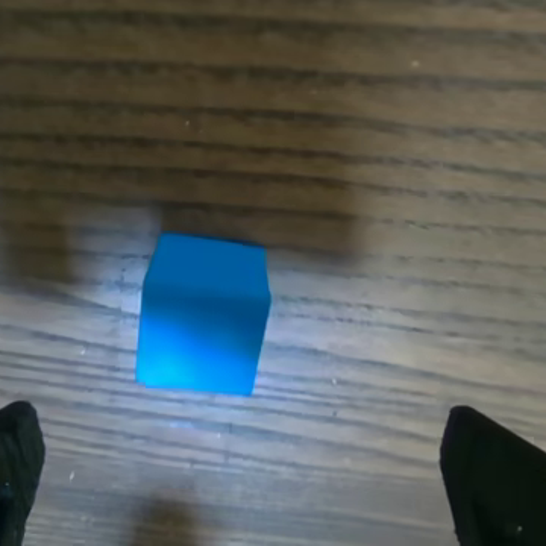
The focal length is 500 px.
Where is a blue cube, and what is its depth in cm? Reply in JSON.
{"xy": [207, 285], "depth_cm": 10.3}
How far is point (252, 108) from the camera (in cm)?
11.0
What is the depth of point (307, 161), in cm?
11.6
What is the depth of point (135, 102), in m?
0.109
